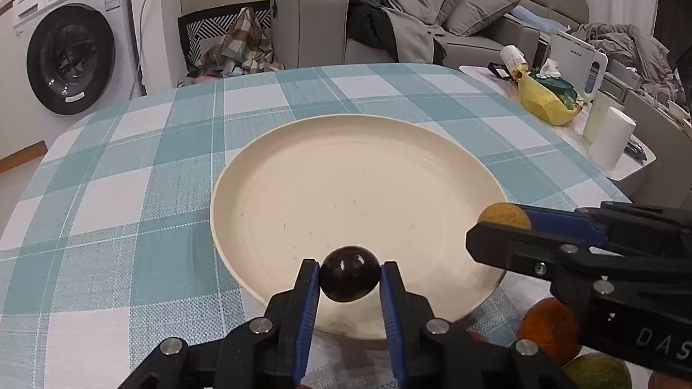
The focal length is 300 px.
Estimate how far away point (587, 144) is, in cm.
53.9
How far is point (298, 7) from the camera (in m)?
0.872
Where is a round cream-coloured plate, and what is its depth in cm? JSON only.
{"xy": [315, 186], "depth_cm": 22.0}
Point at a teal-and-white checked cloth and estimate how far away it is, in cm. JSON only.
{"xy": [108, 265], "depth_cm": 15.1}
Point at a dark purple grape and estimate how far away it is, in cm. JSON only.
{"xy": [350, 269], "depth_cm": 11.3}
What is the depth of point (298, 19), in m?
0.903
